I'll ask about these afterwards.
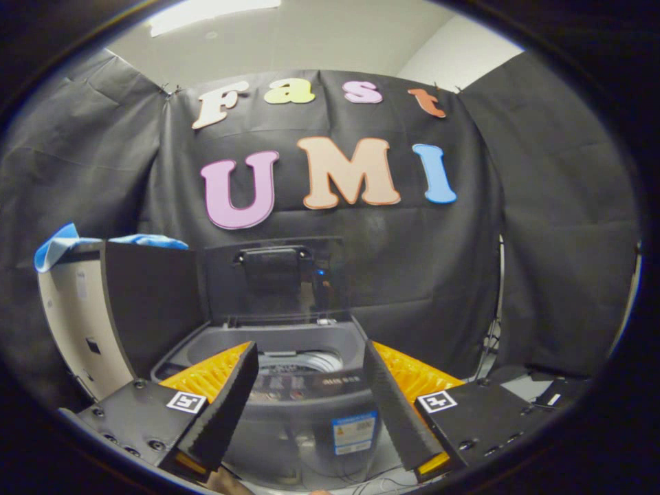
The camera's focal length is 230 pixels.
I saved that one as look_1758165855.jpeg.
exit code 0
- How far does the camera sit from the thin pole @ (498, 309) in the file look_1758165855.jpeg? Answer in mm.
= 846
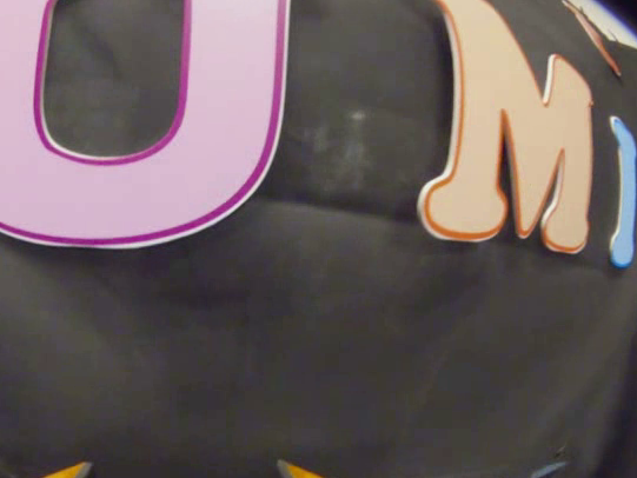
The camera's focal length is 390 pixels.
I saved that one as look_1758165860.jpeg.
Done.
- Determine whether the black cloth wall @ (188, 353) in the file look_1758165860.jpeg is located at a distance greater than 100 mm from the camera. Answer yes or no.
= Yes
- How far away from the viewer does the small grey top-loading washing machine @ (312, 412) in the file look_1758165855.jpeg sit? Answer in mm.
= 214
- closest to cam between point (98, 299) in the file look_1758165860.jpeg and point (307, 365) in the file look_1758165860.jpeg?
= point (98, 299) in the file look_1758165860.jpeg
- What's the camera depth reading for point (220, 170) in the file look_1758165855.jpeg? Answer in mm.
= 713
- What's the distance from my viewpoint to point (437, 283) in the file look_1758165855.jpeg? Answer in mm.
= 746
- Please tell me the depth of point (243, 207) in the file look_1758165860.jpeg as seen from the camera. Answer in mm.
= 265
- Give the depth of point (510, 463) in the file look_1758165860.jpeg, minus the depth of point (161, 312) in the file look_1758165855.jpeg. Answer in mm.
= 200
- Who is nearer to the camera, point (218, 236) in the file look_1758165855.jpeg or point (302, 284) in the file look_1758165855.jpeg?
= point (302, 284) in the file look_1758165855.jpeg
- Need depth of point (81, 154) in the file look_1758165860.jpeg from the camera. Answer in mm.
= 229
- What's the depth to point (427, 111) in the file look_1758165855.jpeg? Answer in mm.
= 798
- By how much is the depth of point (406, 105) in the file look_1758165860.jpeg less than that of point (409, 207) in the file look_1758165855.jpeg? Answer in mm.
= 474
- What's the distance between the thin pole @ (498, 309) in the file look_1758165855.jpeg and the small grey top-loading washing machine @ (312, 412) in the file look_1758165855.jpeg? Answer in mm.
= 1075
